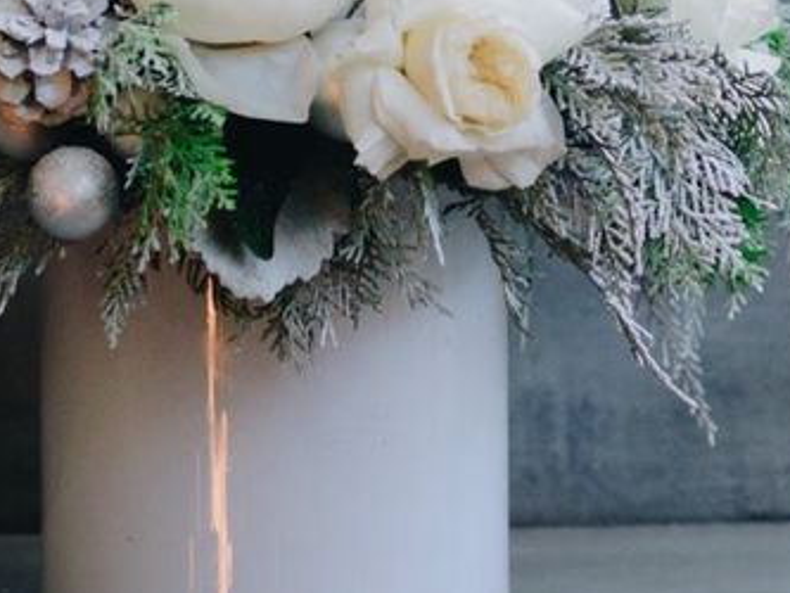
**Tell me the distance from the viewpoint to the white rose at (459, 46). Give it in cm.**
106.1

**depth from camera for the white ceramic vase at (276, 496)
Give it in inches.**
45.1

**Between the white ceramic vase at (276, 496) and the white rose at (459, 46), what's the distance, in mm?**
172

